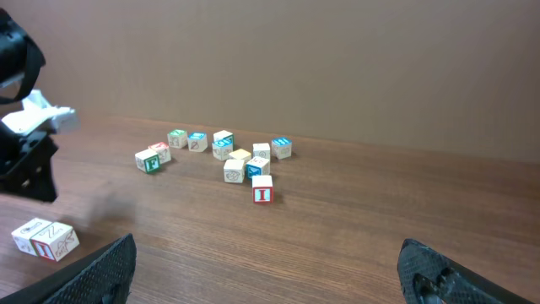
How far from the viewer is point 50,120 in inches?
13.38

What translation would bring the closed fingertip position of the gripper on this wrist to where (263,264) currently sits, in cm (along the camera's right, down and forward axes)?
(-0.4, 9.4, 21.4)

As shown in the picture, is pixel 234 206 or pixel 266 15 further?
pixel 266 15

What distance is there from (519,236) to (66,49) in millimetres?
1017

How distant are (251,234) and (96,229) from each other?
0.677 ft

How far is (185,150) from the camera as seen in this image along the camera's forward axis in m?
0.573

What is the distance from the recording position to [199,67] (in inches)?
25.19

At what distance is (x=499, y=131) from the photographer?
1.695ft

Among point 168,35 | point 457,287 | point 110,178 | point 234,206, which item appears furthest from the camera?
point 168,35

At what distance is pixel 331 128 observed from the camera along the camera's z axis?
0.613m

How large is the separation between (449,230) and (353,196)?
13.1cm

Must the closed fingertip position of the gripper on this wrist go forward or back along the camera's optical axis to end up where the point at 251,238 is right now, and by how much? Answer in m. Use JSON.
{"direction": "forward", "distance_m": 0.251}

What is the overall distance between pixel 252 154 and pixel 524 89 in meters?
0.503

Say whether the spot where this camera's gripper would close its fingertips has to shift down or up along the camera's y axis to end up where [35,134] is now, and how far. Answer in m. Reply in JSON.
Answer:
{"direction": "up", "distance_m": 0.054}

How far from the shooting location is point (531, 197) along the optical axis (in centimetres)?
42.1

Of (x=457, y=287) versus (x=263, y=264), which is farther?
(x=263, y=264)

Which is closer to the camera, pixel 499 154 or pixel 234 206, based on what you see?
pixel 234 206

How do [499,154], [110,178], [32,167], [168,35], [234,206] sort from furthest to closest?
[168,35]
[499,154]
[110,178]
[234,206]
[32,167]

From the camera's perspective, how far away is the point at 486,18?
450 mm

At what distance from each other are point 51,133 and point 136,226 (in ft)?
0.526

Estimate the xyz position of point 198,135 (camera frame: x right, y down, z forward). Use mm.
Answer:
(-142, -32, 566)

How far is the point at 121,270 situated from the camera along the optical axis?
86 mm

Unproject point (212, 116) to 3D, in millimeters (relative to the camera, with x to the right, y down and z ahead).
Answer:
(-139, -88, 689)

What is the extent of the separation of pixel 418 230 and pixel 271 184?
0.206 meters

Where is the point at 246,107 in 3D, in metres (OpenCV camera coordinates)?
(-0.049, -0.103, 0.651)

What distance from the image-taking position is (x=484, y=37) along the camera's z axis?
18.15 inches

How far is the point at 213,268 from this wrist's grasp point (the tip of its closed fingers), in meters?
0.240
